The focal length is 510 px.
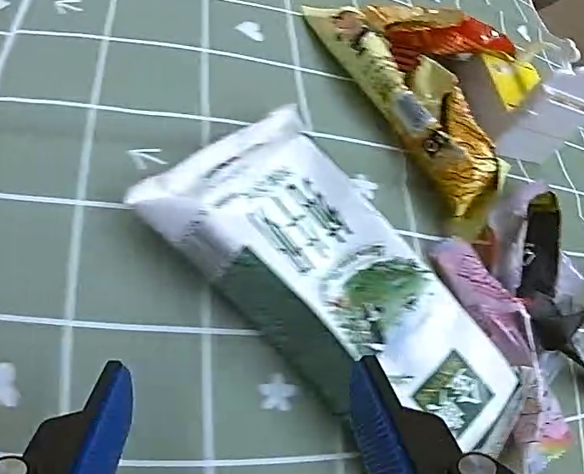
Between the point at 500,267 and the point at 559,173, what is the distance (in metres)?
0.130

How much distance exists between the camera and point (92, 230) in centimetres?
18.2

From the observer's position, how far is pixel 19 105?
19.1 cm

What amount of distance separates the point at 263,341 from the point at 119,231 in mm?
69

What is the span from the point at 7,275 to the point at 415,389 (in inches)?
5.90

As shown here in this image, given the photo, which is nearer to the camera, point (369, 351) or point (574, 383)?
point (369, 351)

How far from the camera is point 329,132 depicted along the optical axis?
0.807 feet

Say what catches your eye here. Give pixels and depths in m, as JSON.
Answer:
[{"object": "small white box", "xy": [551, 108], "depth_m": 0.253}, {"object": "yellow-red snack wrapper", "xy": [418, 102], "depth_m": 0.239}]

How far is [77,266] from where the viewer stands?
0.174m

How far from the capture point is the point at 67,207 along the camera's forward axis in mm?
181

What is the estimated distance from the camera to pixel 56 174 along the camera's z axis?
7.30 inches

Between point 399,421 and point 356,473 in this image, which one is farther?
point 356,473

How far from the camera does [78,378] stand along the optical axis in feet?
0.517

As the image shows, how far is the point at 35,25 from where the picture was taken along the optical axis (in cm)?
21.3

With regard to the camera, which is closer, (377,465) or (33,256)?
(377,465)

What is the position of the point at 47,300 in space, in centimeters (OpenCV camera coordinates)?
(-8.6, 2.2, 16.5)

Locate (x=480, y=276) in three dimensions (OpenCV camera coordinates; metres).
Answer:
(0.088, 0.018, 0.226)

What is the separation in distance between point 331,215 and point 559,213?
0.128 m
